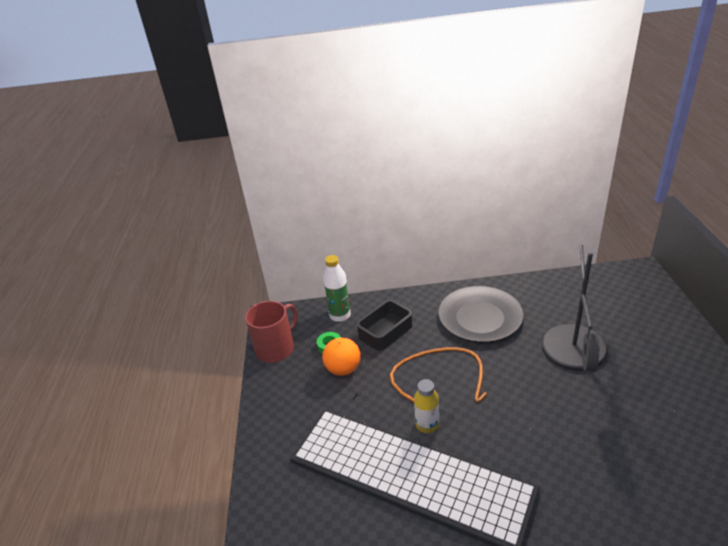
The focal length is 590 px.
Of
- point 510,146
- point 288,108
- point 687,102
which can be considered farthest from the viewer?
point 687,102

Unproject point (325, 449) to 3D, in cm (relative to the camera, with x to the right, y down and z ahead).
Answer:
(-7.3, 33.4, 110.7)

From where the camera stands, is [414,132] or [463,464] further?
[414,132]

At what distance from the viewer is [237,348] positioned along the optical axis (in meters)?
2.300

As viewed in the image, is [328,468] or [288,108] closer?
[328,468]

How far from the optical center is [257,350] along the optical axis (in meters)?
1.317

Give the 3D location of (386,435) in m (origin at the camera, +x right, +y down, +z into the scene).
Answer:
(0.043, 0.311, 1.121)

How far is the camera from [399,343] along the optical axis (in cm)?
133.9

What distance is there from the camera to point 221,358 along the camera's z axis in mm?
2263

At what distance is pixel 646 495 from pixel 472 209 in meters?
0.965

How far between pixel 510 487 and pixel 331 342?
461mm

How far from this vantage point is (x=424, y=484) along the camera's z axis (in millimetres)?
1031

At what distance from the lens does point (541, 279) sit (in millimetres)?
1475

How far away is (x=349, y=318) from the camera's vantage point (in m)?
1.421

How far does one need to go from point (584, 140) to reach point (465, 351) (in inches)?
30.19

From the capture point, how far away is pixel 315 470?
1.081m

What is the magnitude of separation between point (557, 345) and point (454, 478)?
16.03 inches

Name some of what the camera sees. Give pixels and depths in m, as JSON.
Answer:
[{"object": "keyboard", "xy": [419, 479], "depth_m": 1.040}, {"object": "plate", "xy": [480, 313], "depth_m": 1.389}, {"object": "tray", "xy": [384, 325], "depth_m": 1.388}, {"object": "bottle", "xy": [336, 289], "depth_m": 1.359}]
